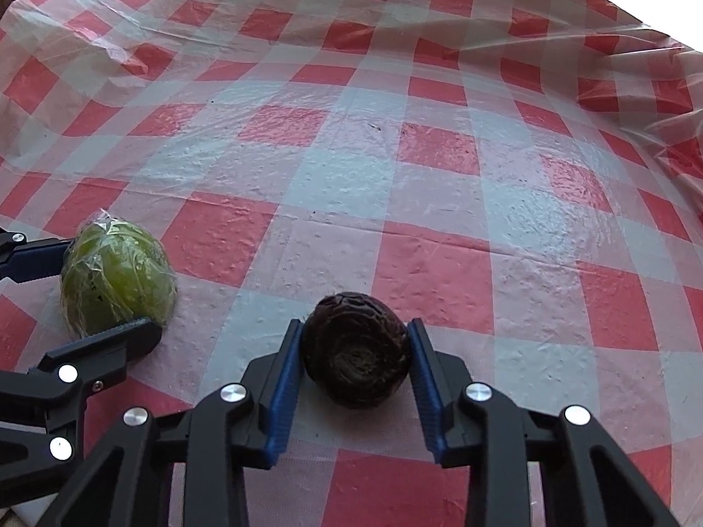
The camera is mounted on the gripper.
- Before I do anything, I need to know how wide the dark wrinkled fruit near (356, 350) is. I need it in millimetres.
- 38 millimetres
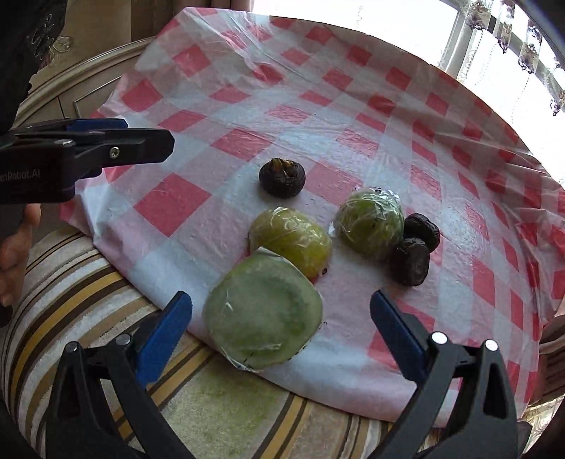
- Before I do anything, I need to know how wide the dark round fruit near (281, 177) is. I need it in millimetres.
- 42 millimetres
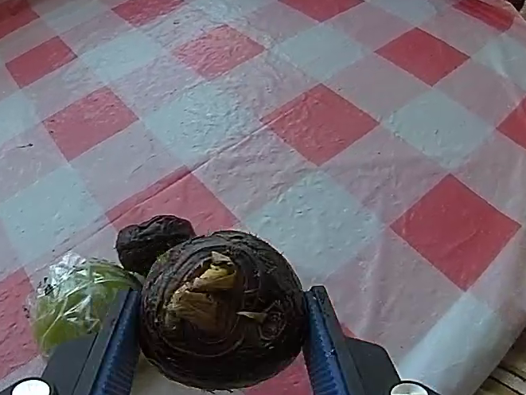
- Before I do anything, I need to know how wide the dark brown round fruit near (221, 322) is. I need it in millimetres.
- 39 millimetres
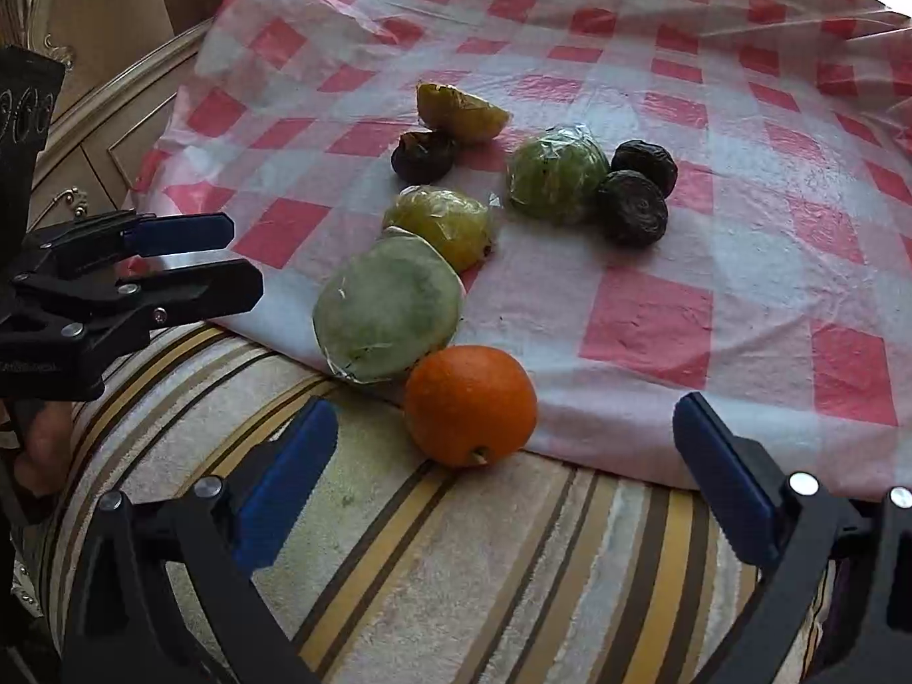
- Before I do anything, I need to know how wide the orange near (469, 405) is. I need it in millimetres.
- 44 millimetres
